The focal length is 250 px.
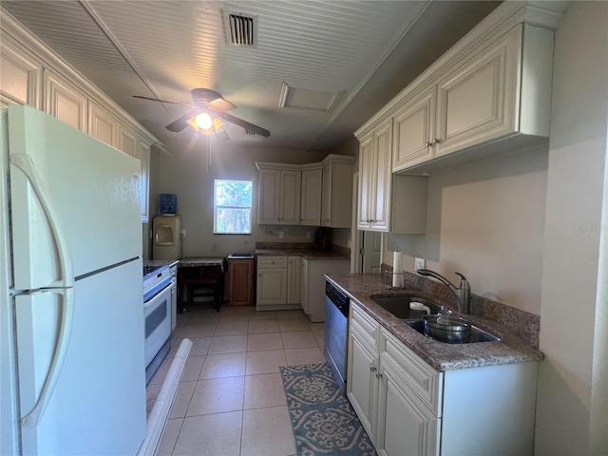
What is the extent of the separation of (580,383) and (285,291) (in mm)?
3430

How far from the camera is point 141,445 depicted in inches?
58.3

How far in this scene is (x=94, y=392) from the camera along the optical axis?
104 centimetres

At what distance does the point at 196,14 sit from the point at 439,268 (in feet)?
7.93

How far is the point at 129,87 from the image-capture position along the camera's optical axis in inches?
97.3

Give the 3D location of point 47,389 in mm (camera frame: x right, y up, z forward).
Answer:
(-824, -516, 796)

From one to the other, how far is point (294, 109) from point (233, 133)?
137cm

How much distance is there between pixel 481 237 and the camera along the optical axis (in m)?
1.60

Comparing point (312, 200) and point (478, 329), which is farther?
point (312, 200)

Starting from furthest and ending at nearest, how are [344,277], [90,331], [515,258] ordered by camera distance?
[344,277] > [515,258] > [90,331]

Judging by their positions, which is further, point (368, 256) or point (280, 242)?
point (280, 242)

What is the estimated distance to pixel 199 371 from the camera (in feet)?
7.95

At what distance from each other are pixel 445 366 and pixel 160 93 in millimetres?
3230

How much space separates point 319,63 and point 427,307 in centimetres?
204

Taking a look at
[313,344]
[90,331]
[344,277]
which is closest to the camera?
[90,331]

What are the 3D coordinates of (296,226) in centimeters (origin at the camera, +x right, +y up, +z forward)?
(-14, 3, 480)

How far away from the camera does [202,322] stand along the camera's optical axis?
358cm

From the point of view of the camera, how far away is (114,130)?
249 centimetres

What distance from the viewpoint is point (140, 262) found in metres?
1.57

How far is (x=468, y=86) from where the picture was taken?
1295 millimetres

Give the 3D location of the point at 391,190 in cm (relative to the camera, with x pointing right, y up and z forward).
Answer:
(74, 32, 209)

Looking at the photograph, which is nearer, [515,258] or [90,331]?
[90,331]

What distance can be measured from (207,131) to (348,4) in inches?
70.5
